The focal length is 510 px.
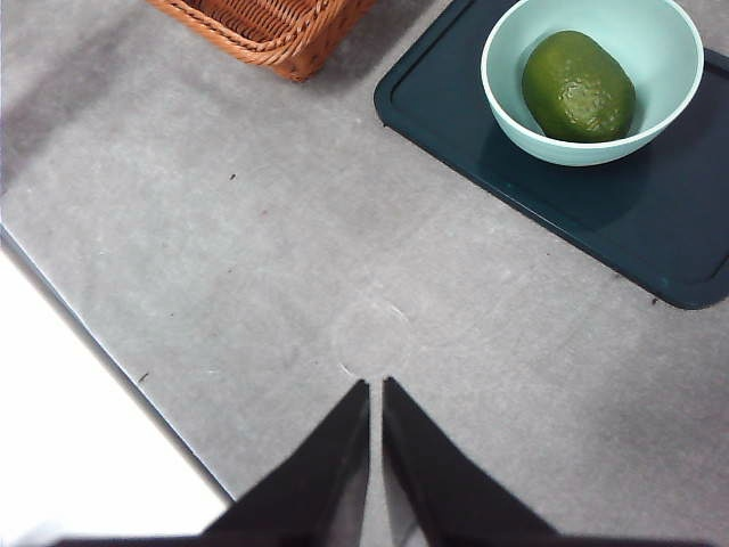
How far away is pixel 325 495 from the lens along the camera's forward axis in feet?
0.244

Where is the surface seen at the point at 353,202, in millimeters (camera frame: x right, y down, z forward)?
(-14, -50, 365)

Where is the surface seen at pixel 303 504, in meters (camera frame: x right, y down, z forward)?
(-0.010, 0.033, 0.072)

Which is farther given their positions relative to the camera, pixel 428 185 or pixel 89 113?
pixel 89 113

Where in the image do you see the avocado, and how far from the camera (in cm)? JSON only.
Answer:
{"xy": [580, 87], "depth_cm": 29.9}

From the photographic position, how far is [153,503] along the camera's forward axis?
0.322 meters

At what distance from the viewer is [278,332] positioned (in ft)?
1.126

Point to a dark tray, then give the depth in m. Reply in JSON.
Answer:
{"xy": [638, 218], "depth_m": 0.319}

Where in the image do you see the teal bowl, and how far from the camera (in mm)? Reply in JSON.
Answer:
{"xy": [672, 34], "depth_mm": 302}

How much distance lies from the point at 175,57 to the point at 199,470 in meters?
0.338

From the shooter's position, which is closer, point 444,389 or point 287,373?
point 444,389

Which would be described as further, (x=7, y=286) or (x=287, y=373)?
(x=7, y=286)

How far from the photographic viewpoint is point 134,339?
0.363 metres

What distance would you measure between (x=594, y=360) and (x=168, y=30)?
43.9cm

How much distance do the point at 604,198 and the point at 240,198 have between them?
0.829 feet

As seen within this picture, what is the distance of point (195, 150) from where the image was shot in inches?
16.07

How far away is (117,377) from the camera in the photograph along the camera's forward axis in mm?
356

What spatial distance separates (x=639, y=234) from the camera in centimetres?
31.5

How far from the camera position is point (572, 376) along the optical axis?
0.299 meters

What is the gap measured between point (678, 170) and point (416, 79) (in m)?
0.189
